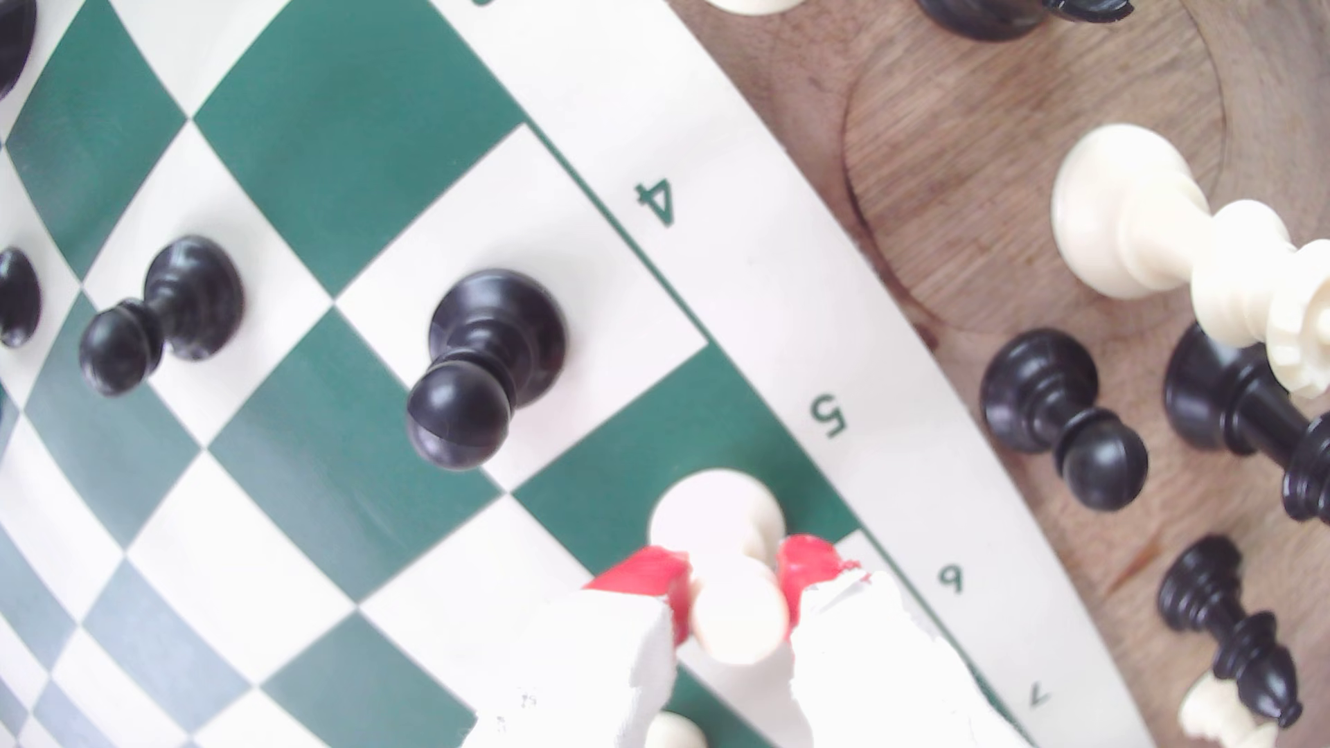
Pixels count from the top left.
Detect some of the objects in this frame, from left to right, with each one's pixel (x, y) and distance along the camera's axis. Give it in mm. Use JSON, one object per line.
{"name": "black chess pawn", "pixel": [192, 303], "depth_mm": 97}
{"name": "green and white chessboard", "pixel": [250, 546], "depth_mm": 122}
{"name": "black chess pawn", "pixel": [497, 339], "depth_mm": 99}
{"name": "black chess pawn", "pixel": [1039, 393], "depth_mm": 107}
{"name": "black chess pawn", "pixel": [1200, 591], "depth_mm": 124}
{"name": "black chess pawn", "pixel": [1217, 395], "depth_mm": 106}

